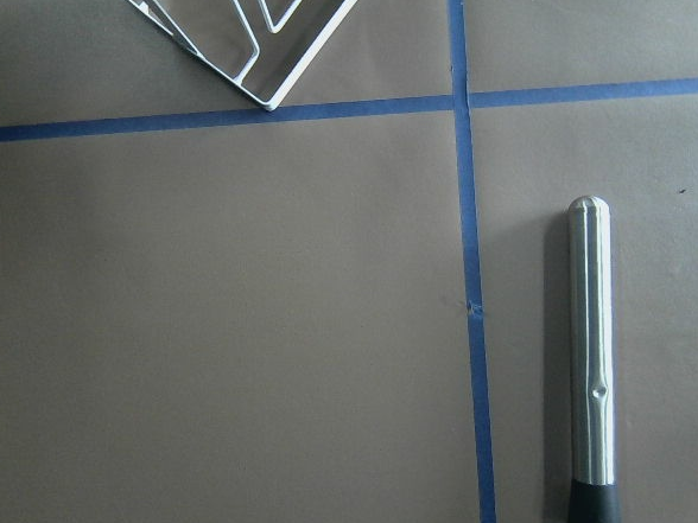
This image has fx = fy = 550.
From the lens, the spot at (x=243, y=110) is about 14 in away.
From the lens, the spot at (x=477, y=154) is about 14 in away.
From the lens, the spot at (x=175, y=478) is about 14 in away.
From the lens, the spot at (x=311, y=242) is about 14 in away.
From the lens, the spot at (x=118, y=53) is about 14 in away.
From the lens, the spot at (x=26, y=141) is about 14 in away.
